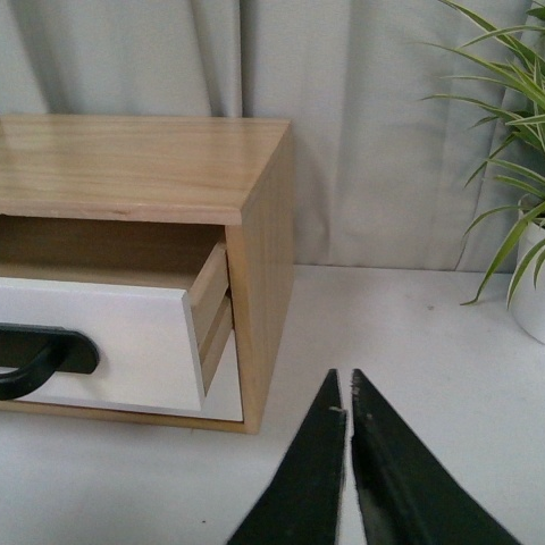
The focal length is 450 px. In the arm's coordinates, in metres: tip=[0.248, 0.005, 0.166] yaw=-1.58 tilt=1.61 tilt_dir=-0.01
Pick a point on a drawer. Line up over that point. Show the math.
Drawer: at (105, 340)
Spot straight below the gripper: below the image
Offset right in the image ≈ -0.112 m
Offset up in the image ≈ 0.117 m
Image right, in the arm's axes = (cos(yaw), sin(yaw)) = (cos(-1.58), sin(-1.58)) = (-0.009, -1.000)
Image up, in the arm's axes = (-sin(yaw), cos(yaw)) = (1.000, -0.009)
Move = offset right * image right + offset up * image up = -0.112 * (-0.009, -1.000) + 0.117 * (1.000, -0.009) = (0.118, 0.111) m
Goal = tip + move = (0.248, 0.005) + (0.118, 0.111) = (0.366, 0.116) m
Length of the move = sqrt(0.118^2 + 0.111^2) = 0.162 m
Lined up before the move (within 0.02 m)? 0.162 >= 0.02, so no
